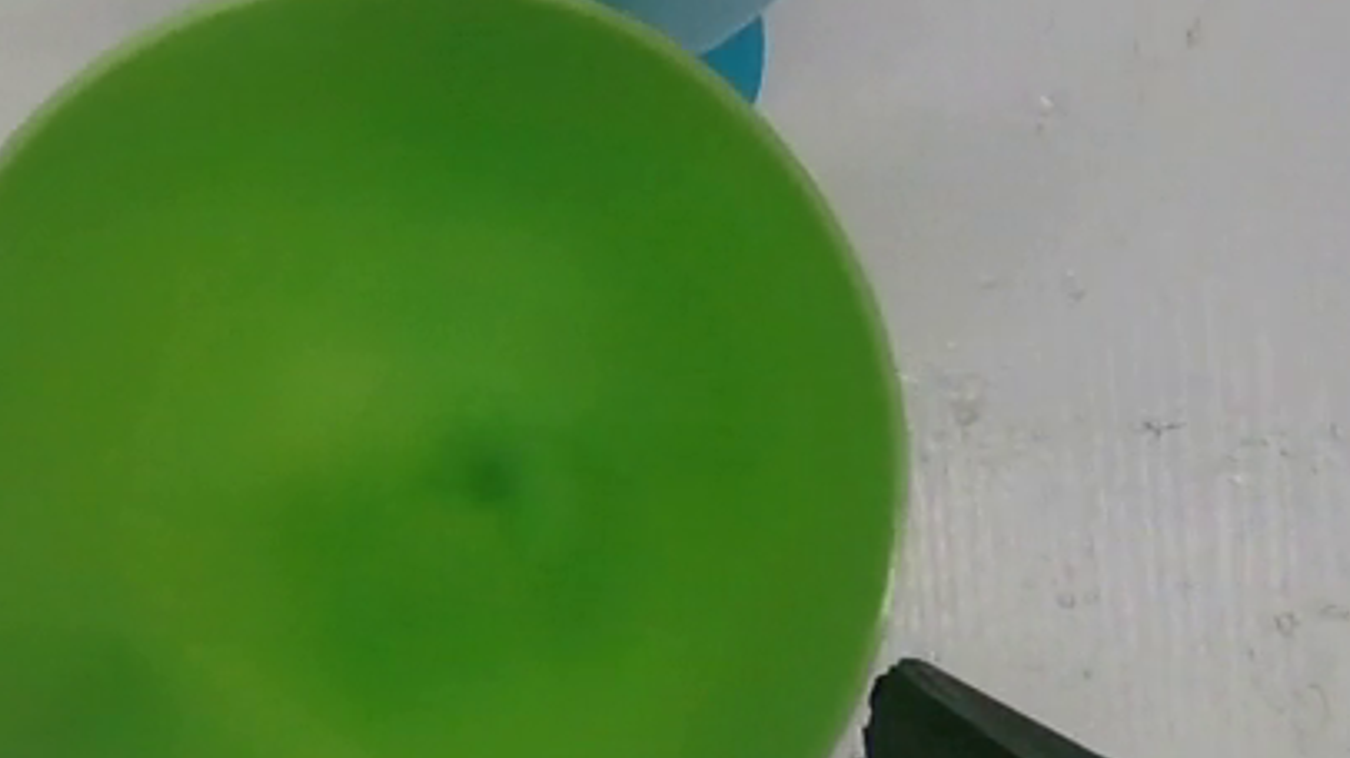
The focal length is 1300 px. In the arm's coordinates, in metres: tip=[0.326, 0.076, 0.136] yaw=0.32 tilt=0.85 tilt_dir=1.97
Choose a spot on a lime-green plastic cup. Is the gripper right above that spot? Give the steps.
Lime-green plastic cup: pixel (397, 420)
Spot straight below the gripper: (488, 690)
Offset right in the picture ≈ -0.010 m
Offset up in the picture ≈ 0.032 m
Picture right, in the arm's axes = (cos(yaw), sin(yaw)) = (cos(0.32), sin(0.32)) = (0.949, 0.315)
Picture up, in the arm's axes = (-sin(yaw), cos(yaw)) = (-0.315, 0.949)
Move = offset right × picture right + offset up × picture up = -0.010 × (0.949, 0.315) + 0.032 × (-0.315, 0.949) = (-0.020, 0.027) m
New position = tip + move = (0.326, 0.076) + (-0.020, 0.027) = (0.306, 0.103) m
Distance to move = √((-0.020)² + 0.027²) = 0.034 m
Lined up (within 0.02 m)? 0.034 ≥ 0.02, so no
